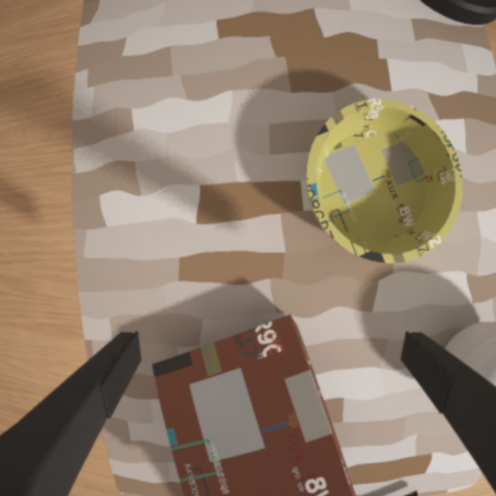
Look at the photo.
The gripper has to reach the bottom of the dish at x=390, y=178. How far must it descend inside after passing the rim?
Approx. 1.1 in.
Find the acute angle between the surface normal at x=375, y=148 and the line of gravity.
Approx. 0°.
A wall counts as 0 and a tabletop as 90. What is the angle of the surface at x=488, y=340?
Approx. 24°.
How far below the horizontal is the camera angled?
Approx. 84°.
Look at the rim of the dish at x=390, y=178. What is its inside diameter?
Approx. 2.8 in.
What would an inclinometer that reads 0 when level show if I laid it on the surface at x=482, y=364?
Approx. 50°.
